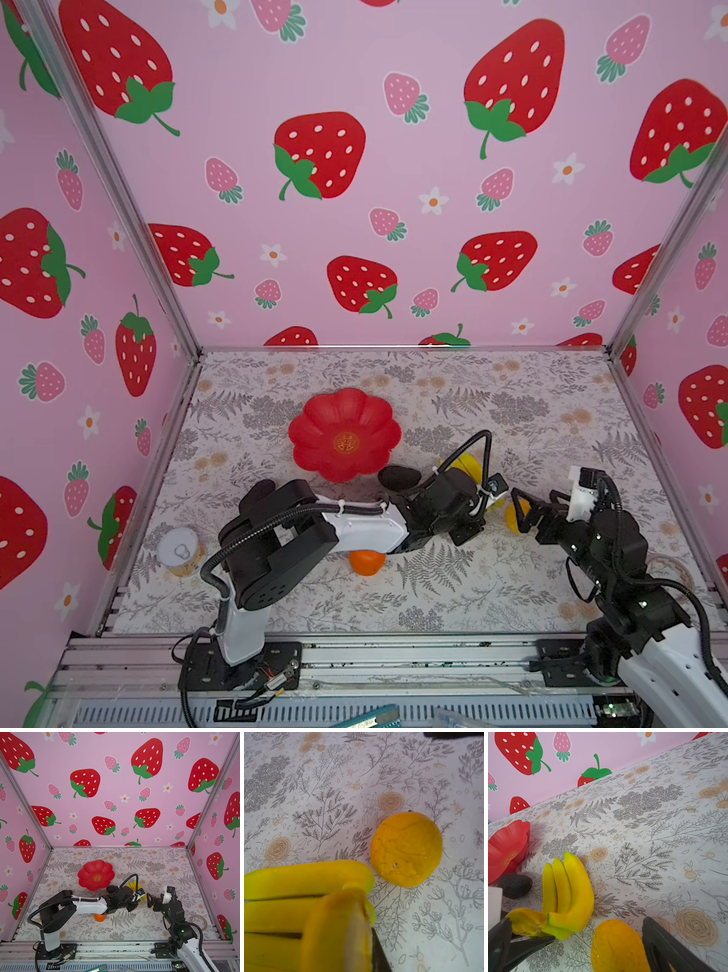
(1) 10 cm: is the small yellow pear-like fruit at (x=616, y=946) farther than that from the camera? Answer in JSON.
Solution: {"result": true}
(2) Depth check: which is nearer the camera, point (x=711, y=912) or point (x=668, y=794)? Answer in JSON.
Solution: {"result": "point (x=711, y=912)"}
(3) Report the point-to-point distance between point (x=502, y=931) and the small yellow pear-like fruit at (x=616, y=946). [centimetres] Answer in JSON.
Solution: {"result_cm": 10.8}
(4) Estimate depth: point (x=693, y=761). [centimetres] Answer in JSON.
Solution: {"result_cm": 39.0}
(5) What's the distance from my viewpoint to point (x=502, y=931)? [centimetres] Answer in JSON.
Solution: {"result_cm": 7.1}
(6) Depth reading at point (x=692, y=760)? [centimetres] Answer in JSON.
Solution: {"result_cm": 39.3}
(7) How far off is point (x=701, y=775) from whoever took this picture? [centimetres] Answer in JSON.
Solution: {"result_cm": 35.1}
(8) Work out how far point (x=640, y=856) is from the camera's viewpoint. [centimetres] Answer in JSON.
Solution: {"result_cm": 27.2}
